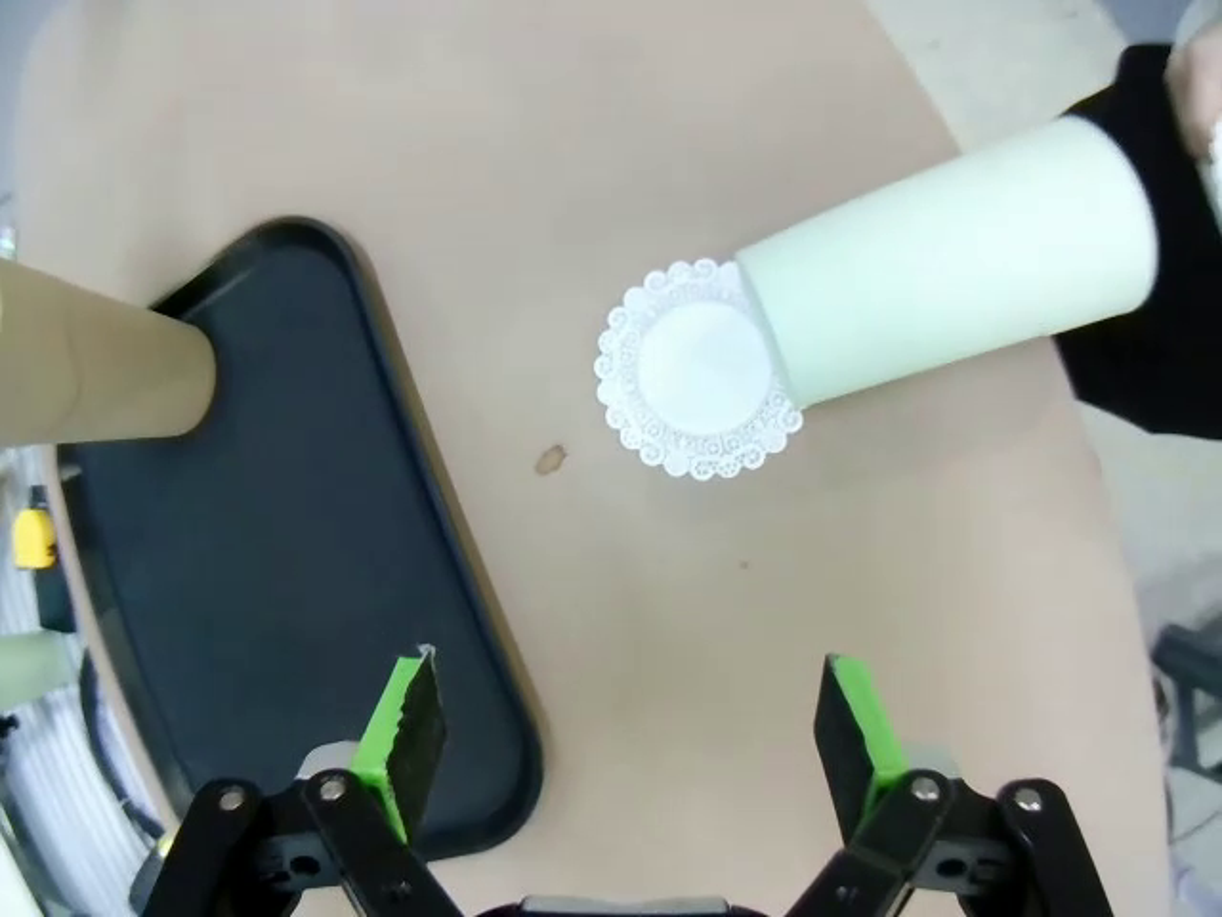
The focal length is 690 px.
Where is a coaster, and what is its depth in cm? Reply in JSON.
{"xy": [699, 373], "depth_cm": 29.6}
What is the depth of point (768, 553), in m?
0.289
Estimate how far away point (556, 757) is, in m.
0.316
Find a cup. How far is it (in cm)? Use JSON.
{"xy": [946, 260], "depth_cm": 21.2}
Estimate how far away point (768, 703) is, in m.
0.289
